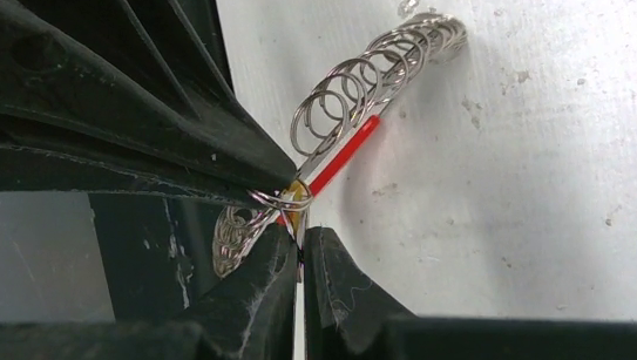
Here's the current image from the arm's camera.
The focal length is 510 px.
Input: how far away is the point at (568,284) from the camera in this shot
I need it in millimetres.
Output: Close to 227 mm.
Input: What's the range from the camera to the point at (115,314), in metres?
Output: 0.359 m.
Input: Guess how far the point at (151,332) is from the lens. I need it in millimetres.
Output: About 35 mm from the camera.
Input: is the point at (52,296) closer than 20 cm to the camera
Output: no
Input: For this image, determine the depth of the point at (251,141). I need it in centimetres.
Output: 14.3 cm or so.
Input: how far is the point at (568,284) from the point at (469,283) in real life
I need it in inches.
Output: ~1.7 in
